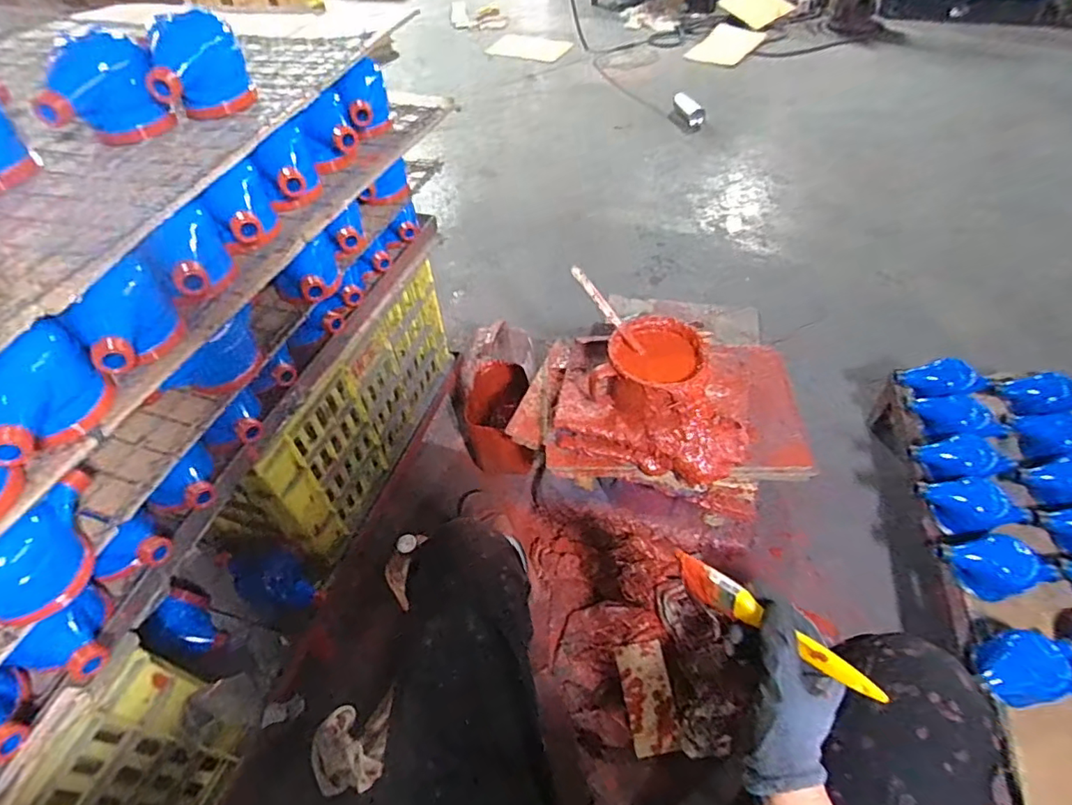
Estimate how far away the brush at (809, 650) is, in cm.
45.8
